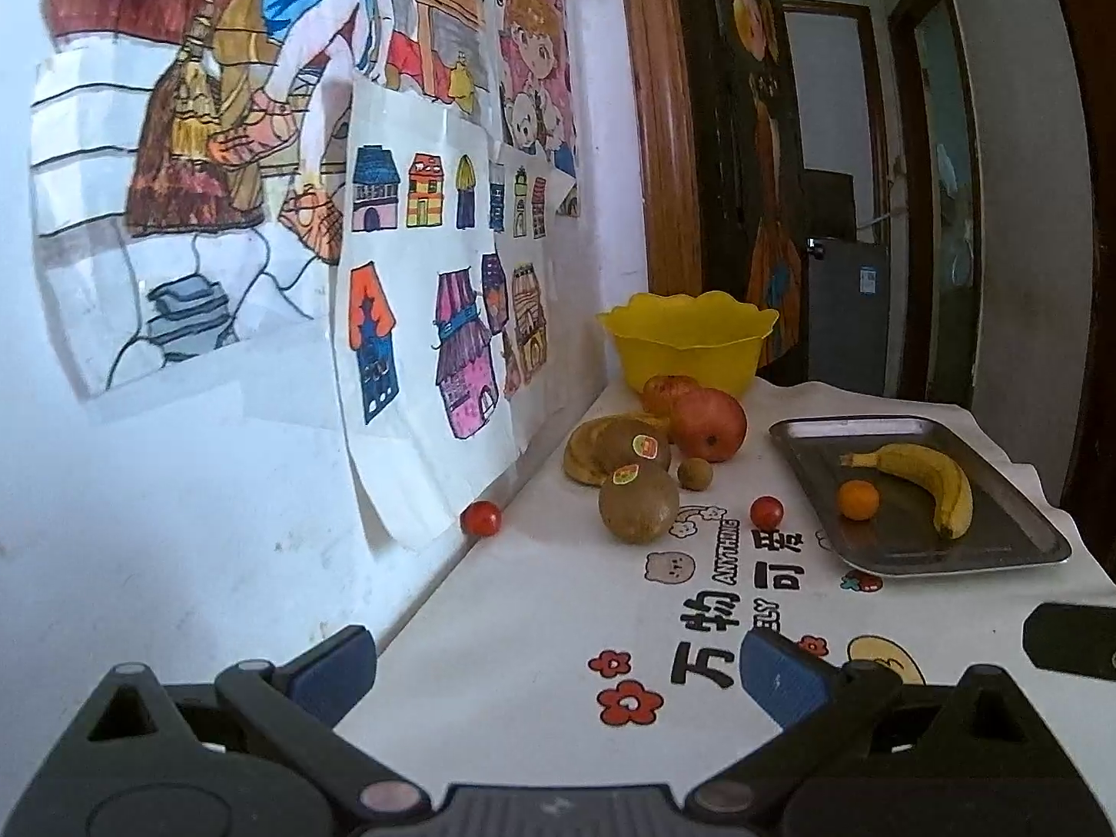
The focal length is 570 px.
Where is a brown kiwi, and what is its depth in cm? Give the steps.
Location: (639, 499)
Endpoints: (639, 462), (639, 543)
Size in the image = 543 - 462 = 81 px
Actual size: about 5.6 cm
Depth = focal length * actual size / size in the image = 570 * 5.6 / 81 = 39.4 cm
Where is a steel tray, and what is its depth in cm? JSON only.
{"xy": [1011, 534], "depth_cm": 33.5}
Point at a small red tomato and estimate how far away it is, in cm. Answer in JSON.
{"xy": [482, 516], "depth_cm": 39.0}
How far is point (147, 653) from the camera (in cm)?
15.2
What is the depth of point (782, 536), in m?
0.381
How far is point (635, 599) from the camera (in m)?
0.330
